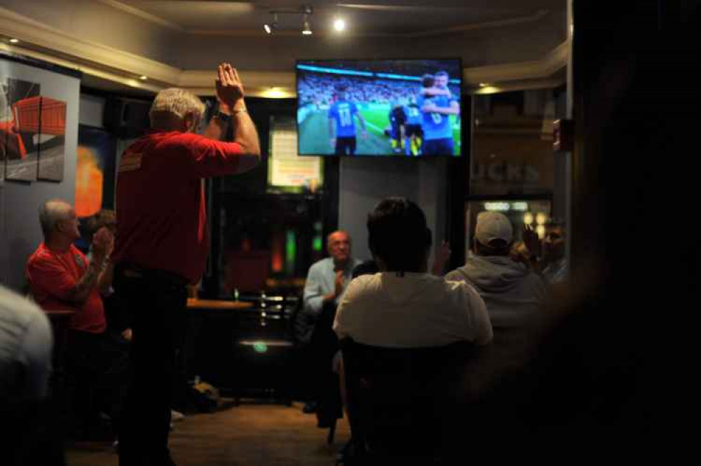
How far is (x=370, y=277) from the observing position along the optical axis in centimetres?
257

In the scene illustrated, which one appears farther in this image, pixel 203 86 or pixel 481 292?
pixel 203 86

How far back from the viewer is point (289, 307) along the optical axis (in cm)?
767

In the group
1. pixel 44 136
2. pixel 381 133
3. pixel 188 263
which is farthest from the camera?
pixel 381 133

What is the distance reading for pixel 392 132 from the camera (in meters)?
7.29

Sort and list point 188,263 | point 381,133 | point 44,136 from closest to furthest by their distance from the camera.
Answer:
point 188,263 < point 44,136 < point 381,133

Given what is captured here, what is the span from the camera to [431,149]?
7.22 meters

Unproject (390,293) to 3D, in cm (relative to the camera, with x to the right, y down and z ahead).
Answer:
(11, 16, 245)

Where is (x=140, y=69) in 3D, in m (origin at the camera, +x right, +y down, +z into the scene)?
(-1.61, -1.26, 7.12)

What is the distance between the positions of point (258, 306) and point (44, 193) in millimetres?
2177

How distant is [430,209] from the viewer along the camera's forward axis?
7.75 meters

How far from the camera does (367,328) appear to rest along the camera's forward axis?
240 centimetres

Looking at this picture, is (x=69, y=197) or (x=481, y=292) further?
(x=69, y=197)

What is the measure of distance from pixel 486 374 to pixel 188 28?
7301mm

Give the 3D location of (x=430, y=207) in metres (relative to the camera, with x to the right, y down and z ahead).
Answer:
(0.67, -0.22, 7.75)

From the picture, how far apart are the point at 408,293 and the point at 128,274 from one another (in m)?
1.24

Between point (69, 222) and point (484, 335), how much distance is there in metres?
3.74

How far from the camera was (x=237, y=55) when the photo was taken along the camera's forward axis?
7.84 m

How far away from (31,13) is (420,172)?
3.37 metres

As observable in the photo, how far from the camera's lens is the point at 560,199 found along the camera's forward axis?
7.05 meters

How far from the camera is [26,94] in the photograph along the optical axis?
5.98 m

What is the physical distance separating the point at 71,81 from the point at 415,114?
8.41 ft

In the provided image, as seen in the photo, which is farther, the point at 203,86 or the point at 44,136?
the point at 203,86
